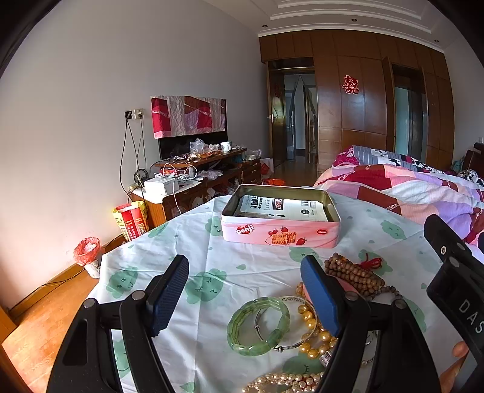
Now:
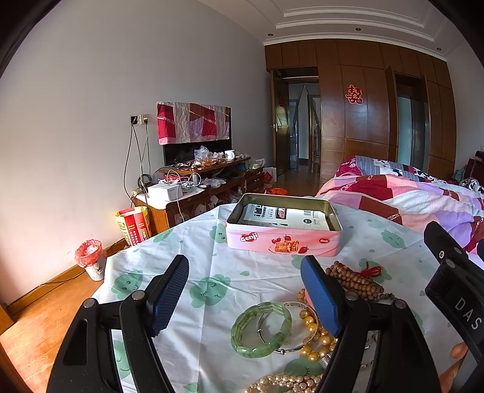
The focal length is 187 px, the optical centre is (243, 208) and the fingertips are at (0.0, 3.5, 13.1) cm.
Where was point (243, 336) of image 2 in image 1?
[240, 333]
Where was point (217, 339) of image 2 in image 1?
[214, 337]
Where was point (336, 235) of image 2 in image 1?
[334, 226]
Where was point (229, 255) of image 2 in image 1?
[225, 248]
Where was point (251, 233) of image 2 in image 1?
[247, 225]
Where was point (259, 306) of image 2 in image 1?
[256, 302]
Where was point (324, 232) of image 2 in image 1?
[322, 223]
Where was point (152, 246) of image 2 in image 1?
[147, 241]
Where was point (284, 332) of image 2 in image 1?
[281, 329]
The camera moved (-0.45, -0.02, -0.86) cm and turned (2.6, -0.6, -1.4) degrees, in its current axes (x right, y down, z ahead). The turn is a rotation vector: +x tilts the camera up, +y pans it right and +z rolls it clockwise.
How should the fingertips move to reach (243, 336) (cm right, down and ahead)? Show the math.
In image 1: (240, 333)
Lens distortion: too large to triangulate
Depth ≈ 16.1 cm
Right of the camera ≈ -0.1 cm
Down from the camera ≈ 13.3 cm
Offset = (right, down, depth) − fingertips = (-0.1, 13.3, 16.1) − (0.0, 3.5, 13.1) = (-0.1, 9.8, 3.0) cm
Between the fingers? no
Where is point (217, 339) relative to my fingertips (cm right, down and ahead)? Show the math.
In image 1: (214, 337)
Lens distortion: too large to triangulate
Depth ≈ 15.6 cm
Right of the camera ≈ -2.7 cm
Down from the camera ≈ 13.6 cm
Offset = (right, down, depth) − fingertips = (-2.7, 13.6, 15.6) − (0.0, 3.5, 13.1) = (-2.7, 10.1, 2.5) cm
Between the fingers? no
